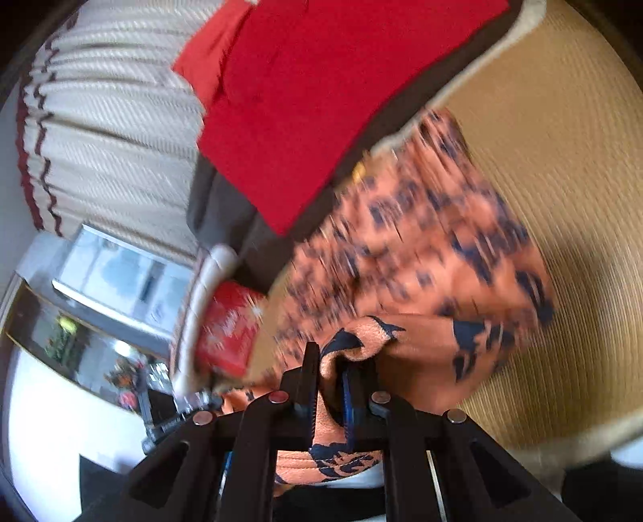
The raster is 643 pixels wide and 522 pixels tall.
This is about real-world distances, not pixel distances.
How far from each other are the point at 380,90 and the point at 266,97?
0.936 ft

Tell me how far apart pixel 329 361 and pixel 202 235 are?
1.06m

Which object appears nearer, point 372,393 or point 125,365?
point 372,393

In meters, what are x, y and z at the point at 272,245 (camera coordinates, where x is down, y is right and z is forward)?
(-0.116, -0.172, 0.754)

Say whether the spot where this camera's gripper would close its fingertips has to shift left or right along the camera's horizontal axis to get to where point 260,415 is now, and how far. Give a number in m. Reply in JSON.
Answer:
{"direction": "left", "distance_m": 0.023}

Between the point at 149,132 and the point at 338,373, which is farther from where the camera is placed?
the point at 149,132

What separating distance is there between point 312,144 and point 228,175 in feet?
1.07

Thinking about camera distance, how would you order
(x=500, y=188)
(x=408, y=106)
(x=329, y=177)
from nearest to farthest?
(x=500, y=188) < (x=408, y=106) < (x=329, y=177)

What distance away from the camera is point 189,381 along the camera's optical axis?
0.64m

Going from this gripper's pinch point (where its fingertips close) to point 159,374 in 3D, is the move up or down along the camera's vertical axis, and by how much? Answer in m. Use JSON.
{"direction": "down", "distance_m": 0.512}

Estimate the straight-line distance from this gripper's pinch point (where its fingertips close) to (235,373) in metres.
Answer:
0.74

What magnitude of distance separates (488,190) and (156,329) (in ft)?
5.10

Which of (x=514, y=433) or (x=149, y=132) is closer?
(x=514, y=433)

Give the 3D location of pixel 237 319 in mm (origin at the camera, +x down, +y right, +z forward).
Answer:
(128, -308, 801)

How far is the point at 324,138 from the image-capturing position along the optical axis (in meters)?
0.46

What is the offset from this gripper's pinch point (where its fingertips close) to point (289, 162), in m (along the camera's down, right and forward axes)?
(-0.325, -0.090, 0.409)

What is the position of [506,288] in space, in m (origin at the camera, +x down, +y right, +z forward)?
(0.004, 0.111, 0.124)

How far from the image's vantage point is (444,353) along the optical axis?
11.1 cm

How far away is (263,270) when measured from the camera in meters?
0.85

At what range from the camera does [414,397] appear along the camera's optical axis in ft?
0.42

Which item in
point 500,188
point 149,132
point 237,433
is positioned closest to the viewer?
point 237,433

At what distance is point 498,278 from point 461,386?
0.07 metres

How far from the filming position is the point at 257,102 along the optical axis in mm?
478

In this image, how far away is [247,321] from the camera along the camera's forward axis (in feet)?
2.68

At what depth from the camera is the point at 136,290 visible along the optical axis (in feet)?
3.80

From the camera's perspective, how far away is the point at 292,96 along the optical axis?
0.43 meters

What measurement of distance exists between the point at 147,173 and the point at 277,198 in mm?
895
